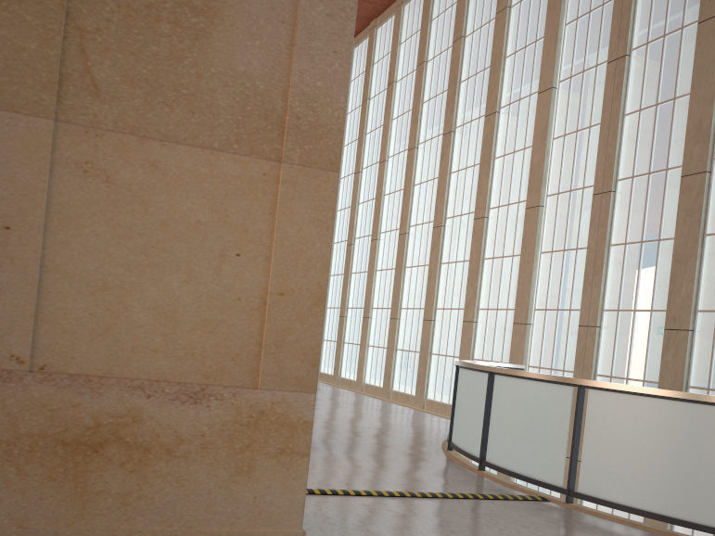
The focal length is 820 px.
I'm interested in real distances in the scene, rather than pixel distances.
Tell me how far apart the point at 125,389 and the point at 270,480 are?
1.54m

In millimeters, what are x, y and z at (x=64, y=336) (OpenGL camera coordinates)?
(-2440, -573, -6903)

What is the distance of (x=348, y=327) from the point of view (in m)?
39.2

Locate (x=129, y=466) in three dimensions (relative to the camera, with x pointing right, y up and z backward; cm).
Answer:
(-196, -171, -699)

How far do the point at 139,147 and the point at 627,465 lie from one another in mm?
7186

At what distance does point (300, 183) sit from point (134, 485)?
10.0 ft

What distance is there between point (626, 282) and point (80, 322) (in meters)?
16.1

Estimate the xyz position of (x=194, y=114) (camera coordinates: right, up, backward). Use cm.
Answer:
(-142, 132, -736)

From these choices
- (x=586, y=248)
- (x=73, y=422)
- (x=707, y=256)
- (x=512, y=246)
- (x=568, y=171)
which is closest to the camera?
(x=73, y=422)

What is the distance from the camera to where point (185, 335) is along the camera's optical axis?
7.24 metres

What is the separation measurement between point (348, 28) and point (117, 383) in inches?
151

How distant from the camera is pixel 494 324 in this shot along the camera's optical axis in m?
26.1

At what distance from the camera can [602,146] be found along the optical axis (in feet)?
71.7

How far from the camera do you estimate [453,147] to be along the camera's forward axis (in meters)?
30.7

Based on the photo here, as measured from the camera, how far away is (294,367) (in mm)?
7531

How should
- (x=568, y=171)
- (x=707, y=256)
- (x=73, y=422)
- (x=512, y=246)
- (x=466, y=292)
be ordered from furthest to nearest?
1. (x=466, y=292)
2. (x=512, y=246)
3. (x=568, y=171)
4. (x=707, y=256)
5. (x=73, y=422)

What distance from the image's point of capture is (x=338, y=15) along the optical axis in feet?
25.7

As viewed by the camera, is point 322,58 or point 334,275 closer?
point 322,58

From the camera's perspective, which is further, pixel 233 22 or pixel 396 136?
pixel 396 136

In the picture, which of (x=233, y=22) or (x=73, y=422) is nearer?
(x=73, y=422)

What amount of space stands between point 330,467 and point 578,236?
1267 cm

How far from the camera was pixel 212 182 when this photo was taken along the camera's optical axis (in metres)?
7.39

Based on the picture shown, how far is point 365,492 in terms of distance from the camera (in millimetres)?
10353
